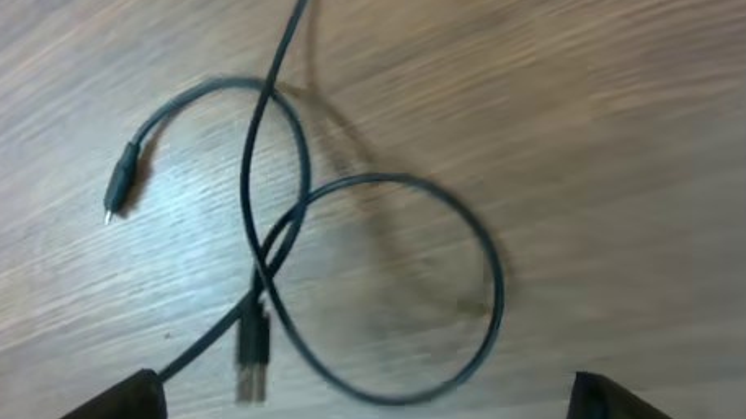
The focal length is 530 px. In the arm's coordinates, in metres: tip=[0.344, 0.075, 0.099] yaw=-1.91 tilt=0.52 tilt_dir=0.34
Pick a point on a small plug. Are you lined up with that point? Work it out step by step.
Small plug: at (252, 374)
Spot straight below the gripper: (474, 289)
Error right in the image ≈ -0.099 m
Error up in the image ≈ -0.045 m
Image right, in the arm's axes = (cos(yaw), sin(yaw)) = (cos(-1.91), sin(-1.91)) = (-0.333, -0.943)
Image up, in the arm's axes = (-sin(yaw), cos(yaw)) = (0.943, -0.333)
Move = error right × image right + error up × image up = -0.099 × (-0.333, -0.943) + (-0.045) × (0.943, -0.333) = (-0.009, 0.108) m
New position = tip + move = (0.344, 0.075) + (-0.009, 0.108) = (0.335, 0.183) m
Distance to move = √((-0.009)² + 0.108²) = 0.108 m
Lined up (within 0.02 m)? 0.108 ≥ 0.02, so no
